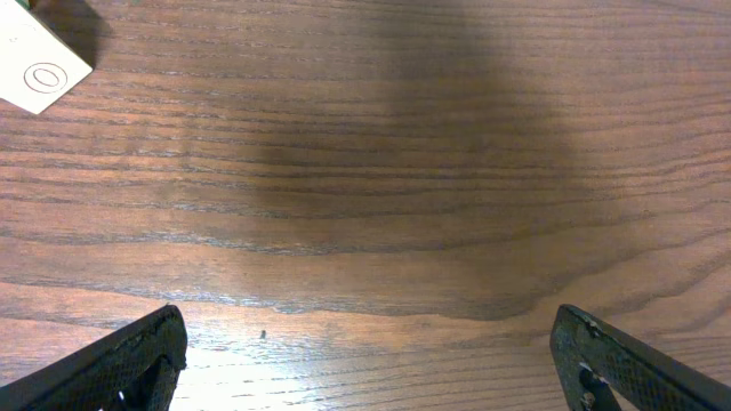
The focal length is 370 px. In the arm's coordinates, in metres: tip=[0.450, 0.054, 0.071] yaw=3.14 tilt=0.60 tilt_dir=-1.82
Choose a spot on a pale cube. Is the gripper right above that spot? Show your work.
Pale cube: at (41, 70)
Spot straight below the gripper: (334, 303)
Error right in the picture ≈ -0.122 m
Error up in the picture ≈ 0.095 m
Picture right, in the arm's axes = (cos(yaw), sin(yaw)) = (cos(3.14), sin(3.14)) = (-1.000, 0.002)
Picture up, in the arm's axes = (-sin(yaw), cos(yaw)) = (-0.002, -1.000)
Move = error right × picture right + error up × picture up = -0.122 × (-1.000, 0.002) + 0.095 × (-0.002, -1.000) = (0.122, -0.095) m
Target = tip + move = (0.450, 0.054) + (0.122, -0.095) = (0.572, -0.041) m
Length of the move = √(0.122² + (-0.095)²) = 0.155 m
Lined up (within 0.02 m)? 0.155 ≥ 0.02, so no
